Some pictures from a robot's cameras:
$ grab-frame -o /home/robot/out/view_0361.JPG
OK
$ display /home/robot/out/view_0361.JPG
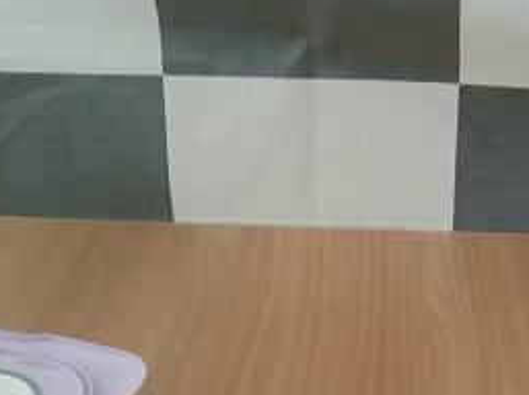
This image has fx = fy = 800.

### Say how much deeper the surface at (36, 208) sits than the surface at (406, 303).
0.096 metres

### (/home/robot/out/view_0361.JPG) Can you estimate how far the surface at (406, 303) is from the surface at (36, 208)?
0.220 metres

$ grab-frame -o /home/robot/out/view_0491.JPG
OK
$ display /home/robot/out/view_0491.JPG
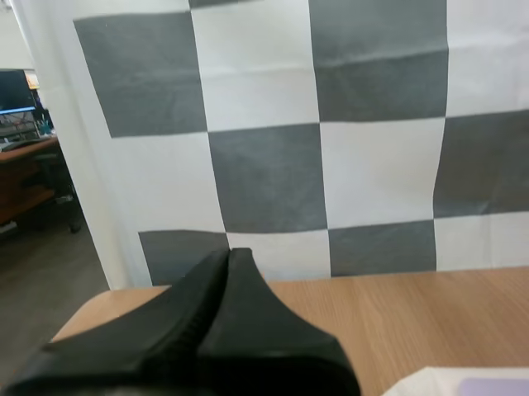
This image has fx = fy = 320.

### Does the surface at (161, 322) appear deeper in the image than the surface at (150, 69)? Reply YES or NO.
NO

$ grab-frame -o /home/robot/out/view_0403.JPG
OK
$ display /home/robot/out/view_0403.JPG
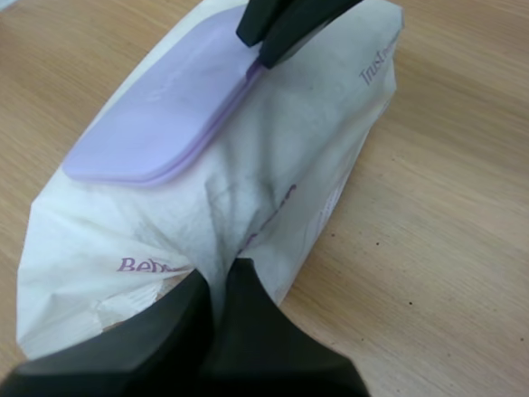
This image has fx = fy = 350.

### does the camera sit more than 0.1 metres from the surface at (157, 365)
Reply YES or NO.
NO

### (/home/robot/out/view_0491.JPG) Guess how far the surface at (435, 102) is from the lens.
0.392 metres

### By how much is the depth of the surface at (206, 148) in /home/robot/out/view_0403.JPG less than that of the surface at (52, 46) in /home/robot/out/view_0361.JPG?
0.331 metres

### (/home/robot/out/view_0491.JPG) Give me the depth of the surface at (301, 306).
0.437 metres

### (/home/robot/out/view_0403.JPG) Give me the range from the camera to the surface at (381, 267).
0.183 metres

